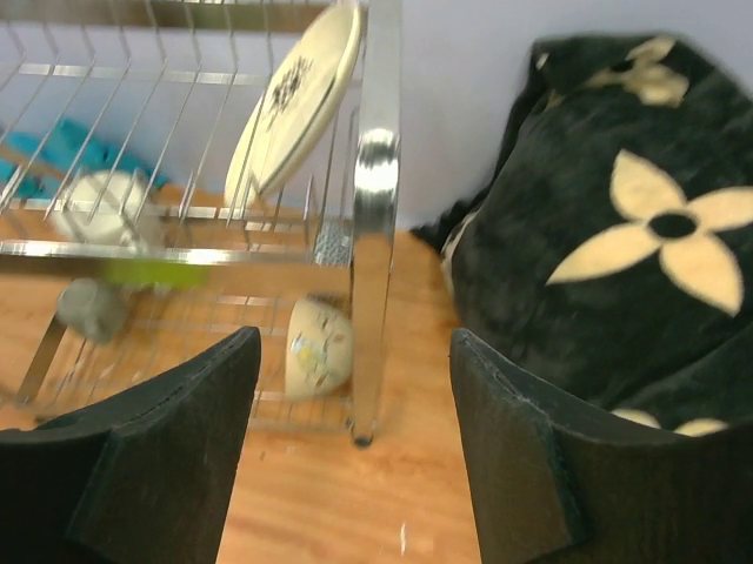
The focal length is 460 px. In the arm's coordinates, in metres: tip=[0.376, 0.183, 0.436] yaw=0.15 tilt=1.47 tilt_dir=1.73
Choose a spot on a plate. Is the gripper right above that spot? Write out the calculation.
Plate: pixel (286, 102)
Going straight down, the gripper lands at: (363, 514)
Offset right in the picture ~ -0.057 m
Offset up in the picture ~ 0.223 m
Picture right, in the arm's axes = (cos(yaw), sin(yaw)) = (cos(0.15), sin(0.15)) = (0.989, 0.149)
Picture up, in the arm's axes = (-sin(yaw), cos(yaw)) = (-0.149, 0.989)
Move = offset right * picture right + offset up * picture up = -0.057 * (0.989, 0.149) + 0.223 * (-0.149, 0.989) = (-0.090, 0.212) m
Goal = tip + move = (0.376, 0.183) + (-0.090, 0.212) = (0.286, 0.395) m
Length of the move = sqrt((-0.090)**2 + 0.212**2) = 0.230 m
Lined up (within 0.02 m)? 0.230 >= 0.02, so no
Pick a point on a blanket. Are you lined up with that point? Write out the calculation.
Blanket: pixel (600, 261)
Going straight down, the gripper lands at: (363, 514)
Offset right in the picture ~ 0.200 m
Offset up in the picture ~ 0.164 m
Picture right, in the arm's axes = (cos(yaw), sin(yaw)) = (cos(0.15), sin(0.15)) = (0.989, 0.149)
Picture up, in the arm's axes = (-sin(yaw), cos(yaw)) = (-0.149, 0.989)
Move = offset right * picture right + offset up * picture up = 0.200 * (0.989, 0.149) + 0.164 * (-0.149, 0.989) = (0.173, 0.192) m
Goal = tip + move = (0.376, 0.183) + (0.173, 0.192) = (0.549, 0.375) m
Length of the move = sqrt(0.173**2 + 0.192**2) = 0.258 m
Lined up (within 0.02 m)? 0.258 >= 0.02, so no
